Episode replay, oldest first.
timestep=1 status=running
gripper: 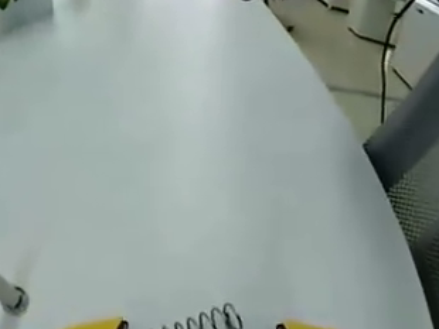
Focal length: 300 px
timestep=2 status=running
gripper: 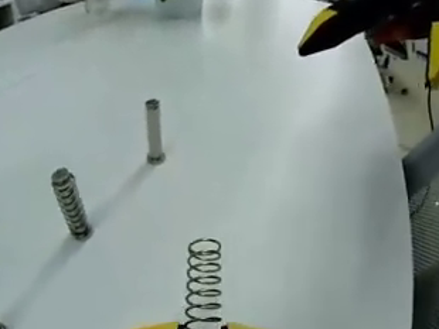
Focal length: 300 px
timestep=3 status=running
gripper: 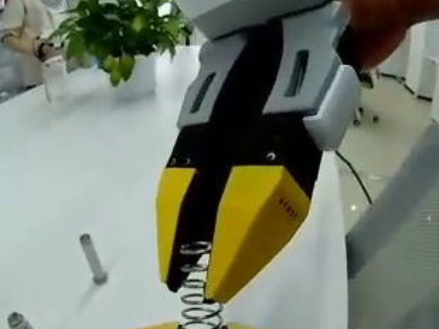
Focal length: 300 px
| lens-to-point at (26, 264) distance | 28.0cm |
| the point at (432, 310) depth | 20.0cm |
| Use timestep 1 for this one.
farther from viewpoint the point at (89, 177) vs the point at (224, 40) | The point at (224, 40) |
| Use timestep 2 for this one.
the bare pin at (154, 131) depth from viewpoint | 24.9cm |
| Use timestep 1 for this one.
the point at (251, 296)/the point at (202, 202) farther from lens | The point at (202, 202) |
